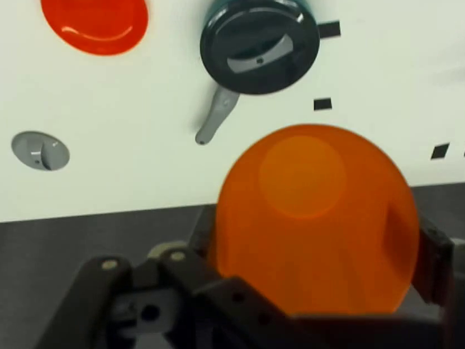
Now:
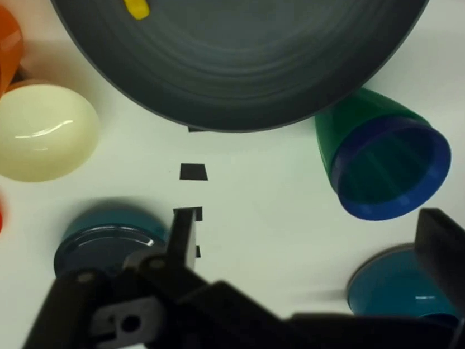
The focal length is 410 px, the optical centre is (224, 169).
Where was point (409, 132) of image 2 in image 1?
out of view
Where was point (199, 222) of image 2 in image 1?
out of view
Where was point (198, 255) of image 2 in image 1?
[334, 34]
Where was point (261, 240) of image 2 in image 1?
[410, 6]
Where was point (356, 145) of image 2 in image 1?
out of view
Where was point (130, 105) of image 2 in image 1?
out of view
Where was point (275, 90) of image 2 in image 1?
out of view
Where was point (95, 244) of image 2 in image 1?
[237, 20]
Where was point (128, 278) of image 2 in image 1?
on the gripper
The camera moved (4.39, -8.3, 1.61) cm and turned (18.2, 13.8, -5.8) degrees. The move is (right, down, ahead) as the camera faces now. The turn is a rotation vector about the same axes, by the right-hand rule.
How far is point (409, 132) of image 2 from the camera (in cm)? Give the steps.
Match in image 1: out of view, so can't triangulate
Depth by eye ≈ 28.6 cm
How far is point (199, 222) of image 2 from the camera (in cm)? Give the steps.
Match in image 1: out of view, so can't triangulate
Depth by eye ≈ 41.5 cm
